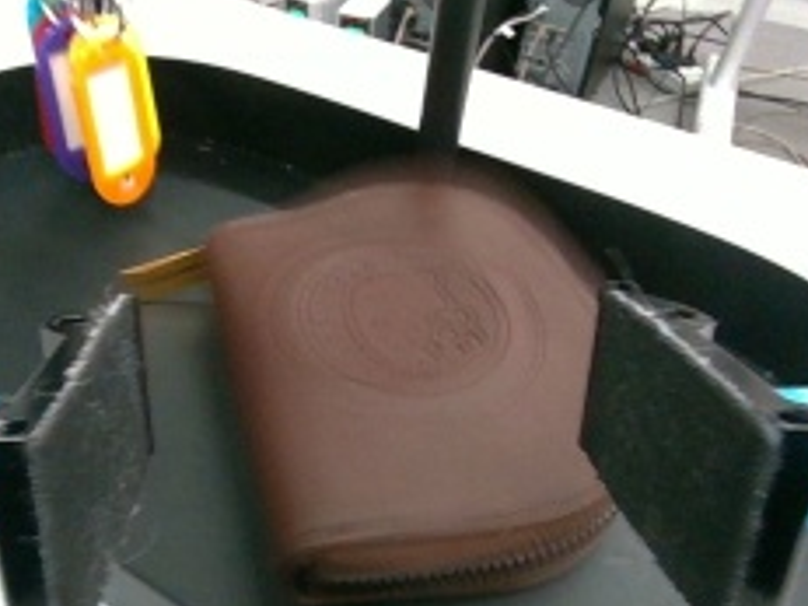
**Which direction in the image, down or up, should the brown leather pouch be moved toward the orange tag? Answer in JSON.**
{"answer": "up"}

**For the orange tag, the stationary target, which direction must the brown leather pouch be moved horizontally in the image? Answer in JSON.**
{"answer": "left"}

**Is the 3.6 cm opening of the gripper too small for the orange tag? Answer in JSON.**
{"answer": false}

